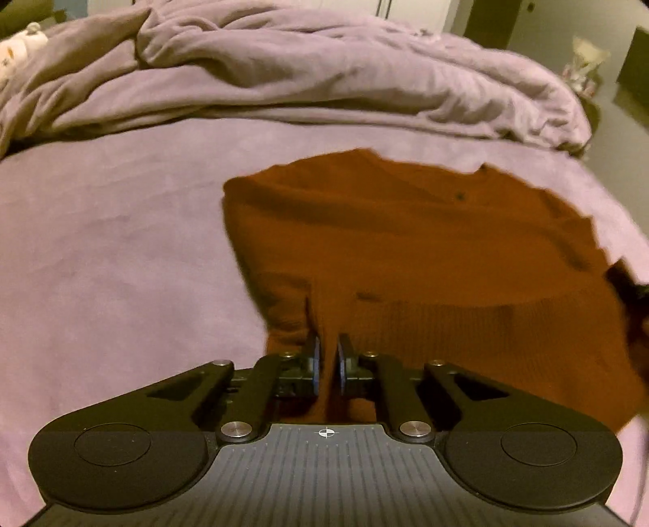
Pixel column 314, row 143 sits 0.351m from the camera.
Looking at pixel column 317, row 314 and pixel column 378, row 30, what sits nearer the lens is pixel column 317, row 314.
With pixel column 543, row 247 set to zero depth, pixel column 229, row 78 sits at 0.101m.
Pixel column 71, row 259 lies at roughly 0.191m from the camera.
The photo places pixel column 403, row 415 at a depth of 0.065m.
The segment joining pixel column 314, row 143 and pixel column 543, row 247 has a length of 0.292m.
